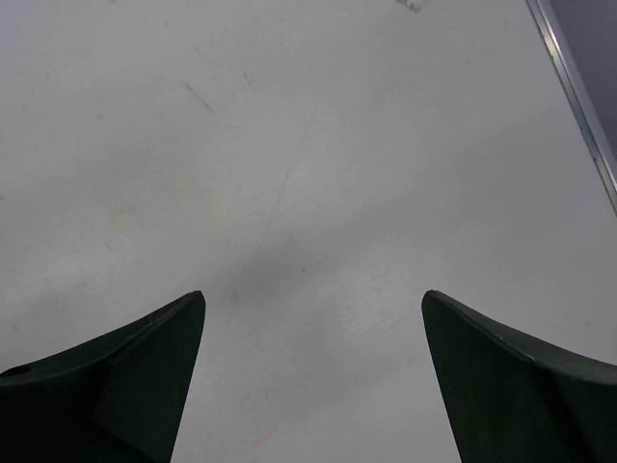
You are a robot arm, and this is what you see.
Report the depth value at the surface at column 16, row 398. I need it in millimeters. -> 56 mm.
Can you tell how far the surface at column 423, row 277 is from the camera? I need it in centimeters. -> 29.9 cm.
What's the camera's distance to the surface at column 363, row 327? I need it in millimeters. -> 296 mm.
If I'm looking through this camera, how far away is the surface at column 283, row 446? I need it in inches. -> 11.6 in.
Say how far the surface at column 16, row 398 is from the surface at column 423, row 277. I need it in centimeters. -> 27.5 cm.
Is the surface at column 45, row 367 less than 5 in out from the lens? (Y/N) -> Y.
